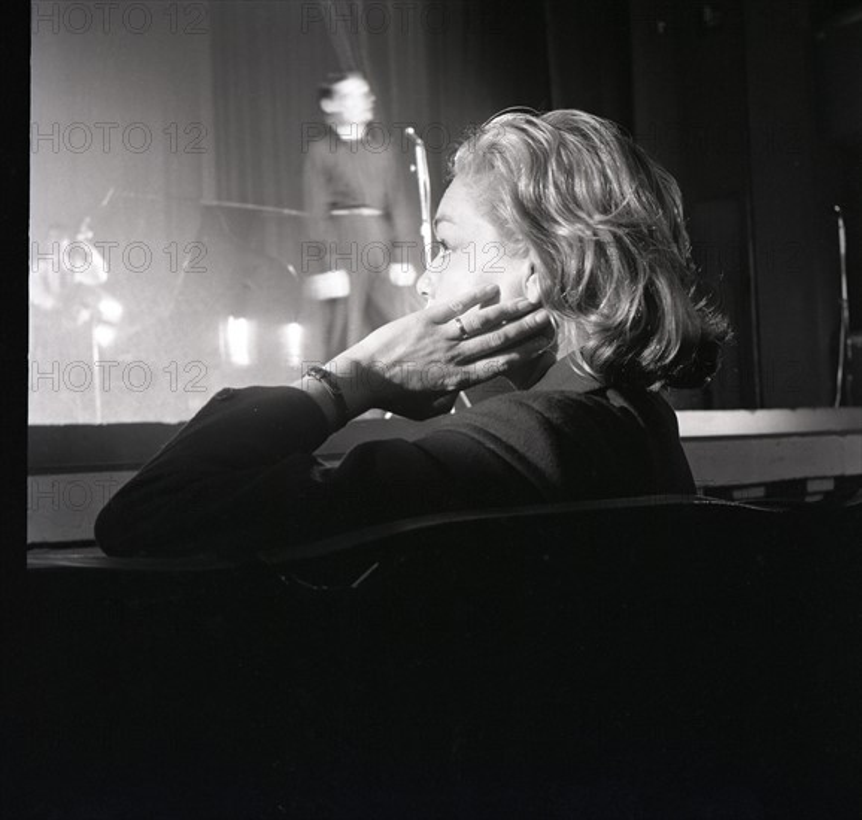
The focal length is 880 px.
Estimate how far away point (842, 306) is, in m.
1.162
